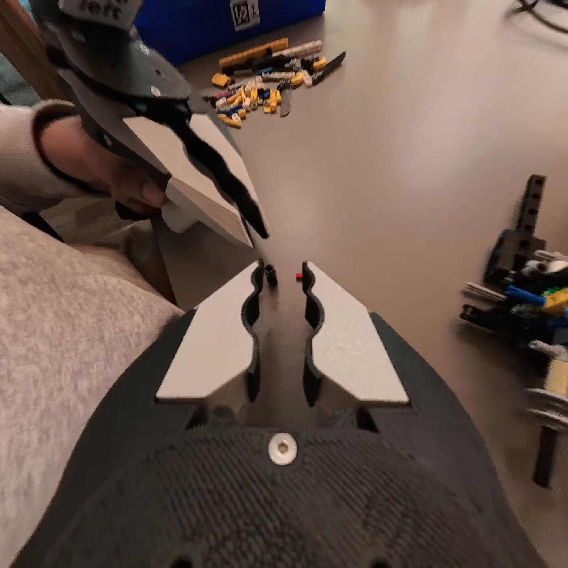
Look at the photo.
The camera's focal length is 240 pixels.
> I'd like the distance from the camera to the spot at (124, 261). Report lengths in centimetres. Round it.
21
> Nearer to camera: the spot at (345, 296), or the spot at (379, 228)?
spot at (345, 296)
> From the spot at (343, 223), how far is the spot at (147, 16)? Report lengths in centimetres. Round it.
38
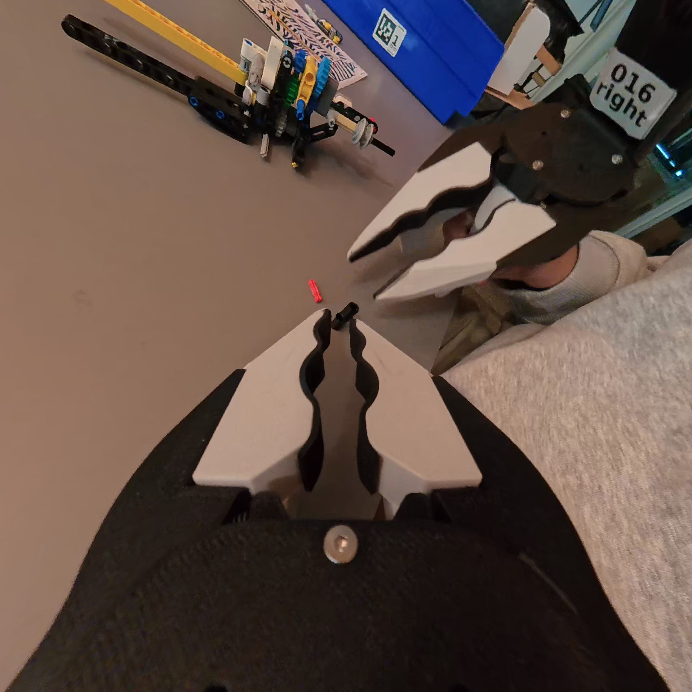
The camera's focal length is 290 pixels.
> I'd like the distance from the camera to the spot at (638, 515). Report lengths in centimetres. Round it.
13
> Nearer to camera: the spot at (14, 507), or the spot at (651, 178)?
spot at (14, 507)
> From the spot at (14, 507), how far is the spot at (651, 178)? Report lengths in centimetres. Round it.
531
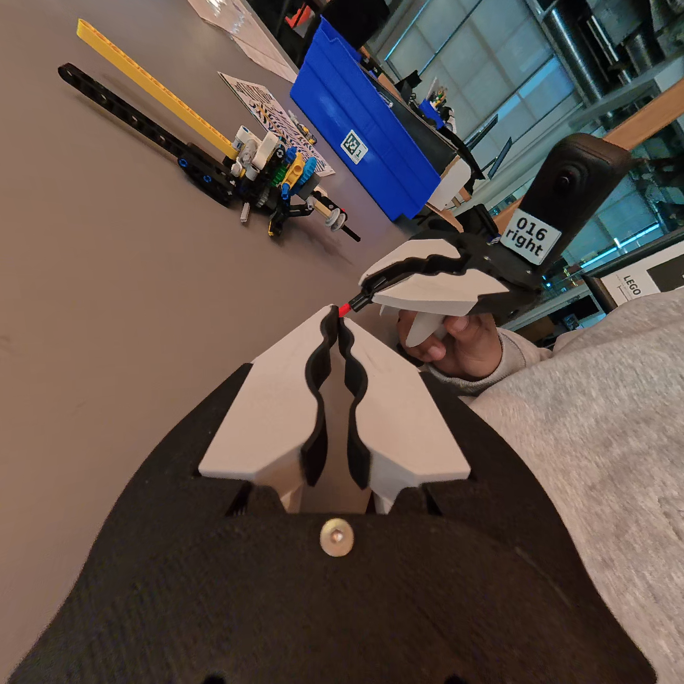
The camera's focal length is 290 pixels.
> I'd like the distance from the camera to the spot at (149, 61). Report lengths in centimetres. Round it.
24
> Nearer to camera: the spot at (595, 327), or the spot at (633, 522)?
spot at (633, 522)
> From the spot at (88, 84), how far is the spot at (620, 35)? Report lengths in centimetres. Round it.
587
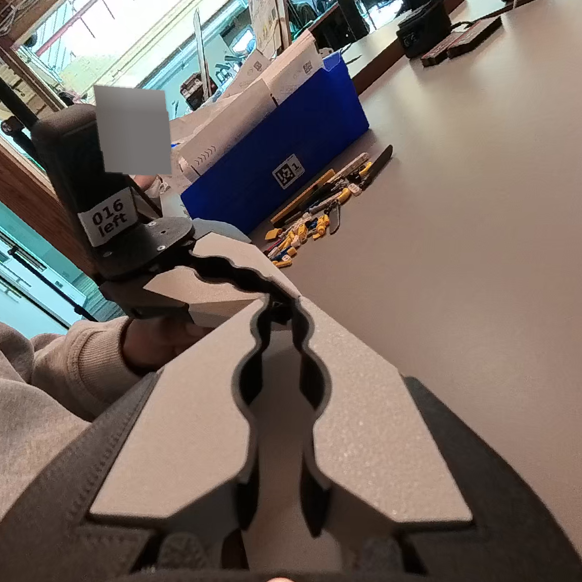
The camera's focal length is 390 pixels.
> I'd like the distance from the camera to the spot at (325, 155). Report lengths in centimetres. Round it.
59
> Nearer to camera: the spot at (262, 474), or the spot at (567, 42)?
spot at (262, 474)
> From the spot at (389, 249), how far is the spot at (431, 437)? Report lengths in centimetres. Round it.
25
